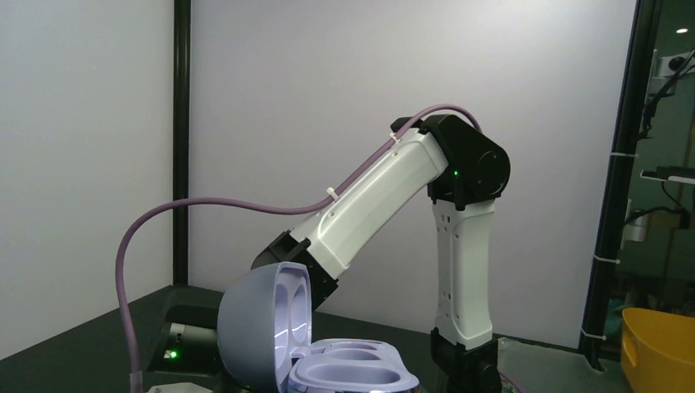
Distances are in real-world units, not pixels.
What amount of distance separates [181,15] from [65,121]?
413mm

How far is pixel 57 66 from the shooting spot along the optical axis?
0.66m

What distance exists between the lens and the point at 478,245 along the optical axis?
43.0cm

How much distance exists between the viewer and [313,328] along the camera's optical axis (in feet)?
2.61

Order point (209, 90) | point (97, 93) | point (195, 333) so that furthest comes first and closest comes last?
point (209, 90), point (97, 93), point (195, 333)

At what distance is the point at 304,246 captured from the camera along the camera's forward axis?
1.093 feet

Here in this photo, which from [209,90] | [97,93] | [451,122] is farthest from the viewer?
[209,90]

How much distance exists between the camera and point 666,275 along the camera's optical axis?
66.7 centimetres

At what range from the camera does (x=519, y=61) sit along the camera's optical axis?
2.385 feet

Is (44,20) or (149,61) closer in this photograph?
(44,20)

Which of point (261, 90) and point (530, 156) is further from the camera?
point (261, 90)

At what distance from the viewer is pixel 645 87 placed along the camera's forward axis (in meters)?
0.64

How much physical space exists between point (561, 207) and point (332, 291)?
608 millimetres

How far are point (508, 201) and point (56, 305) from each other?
95.5 centimetres

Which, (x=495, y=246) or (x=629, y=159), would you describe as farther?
(x=495, y=246)

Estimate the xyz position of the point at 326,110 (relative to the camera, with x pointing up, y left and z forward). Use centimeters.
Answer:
(21.3, 5.7, 85.3)

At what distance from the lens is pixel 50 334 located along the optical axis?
702 mm

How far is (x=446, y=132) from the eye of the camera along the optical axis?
14.40 inches

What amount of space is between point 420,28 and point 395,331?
0.68m

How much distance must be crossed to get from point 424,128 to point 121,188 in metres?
0.76

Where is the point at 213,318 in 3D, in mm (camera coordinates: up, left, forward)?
(-103, 119, 307)

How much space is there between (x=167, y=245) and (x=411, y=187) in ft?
2.76

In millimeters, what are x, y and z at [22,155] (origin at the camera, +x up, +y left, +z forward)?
(78, 578, 622)
